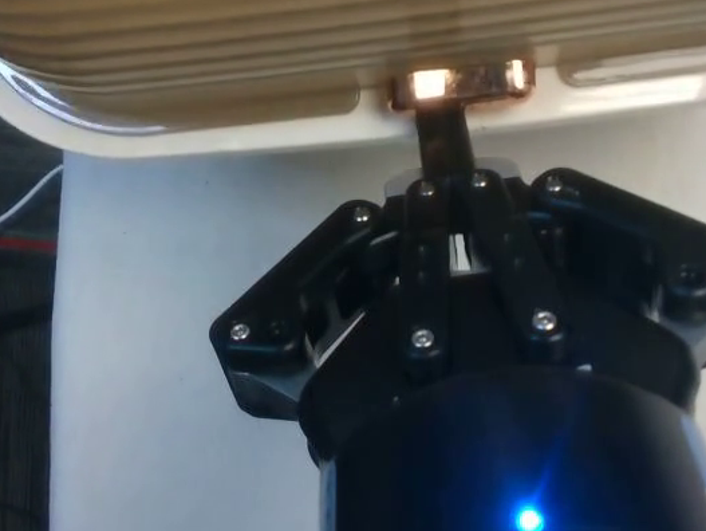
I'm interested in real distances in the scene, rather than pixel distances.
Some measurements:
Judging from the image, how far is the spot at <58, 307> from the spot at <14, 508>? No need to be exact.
Just about 1021 millimetres.
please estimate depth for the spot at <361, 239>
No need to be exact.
I'd say 182 millimetres.
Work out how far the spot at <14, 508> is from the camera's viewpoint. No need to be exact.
Its depth is about 1310 millimetres.
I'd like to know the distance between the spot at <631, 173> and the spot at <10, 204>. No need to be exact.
Estimated: 1085 millimetres.
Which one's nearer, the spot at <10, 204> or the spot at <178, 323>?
The spot at <178, 323> is in front.
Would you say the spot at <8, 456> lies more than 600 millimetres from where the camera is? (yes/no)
yes
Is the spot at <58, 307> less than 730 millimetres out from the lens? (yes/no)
yes
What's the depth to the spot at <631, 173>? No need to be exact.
About 392 millimetres from the camera.
